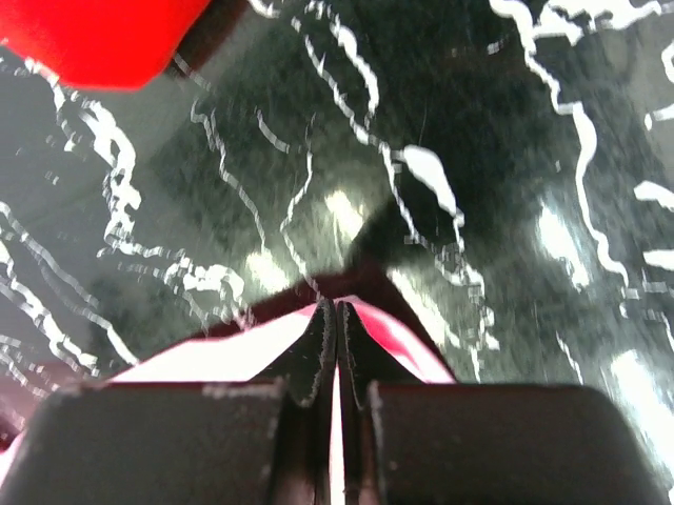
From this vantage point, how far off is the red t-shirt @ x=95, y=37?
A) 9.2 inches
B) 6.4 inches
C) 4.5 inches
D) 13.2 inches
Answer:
C
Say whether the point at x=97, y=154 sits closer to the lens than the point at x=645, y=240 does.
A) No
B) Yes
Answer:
A
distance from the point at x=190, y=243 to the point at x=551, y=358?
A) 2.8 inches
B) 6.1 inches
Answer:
B
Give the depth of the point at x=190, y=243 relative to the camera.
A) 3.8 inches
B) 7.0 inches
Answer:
B
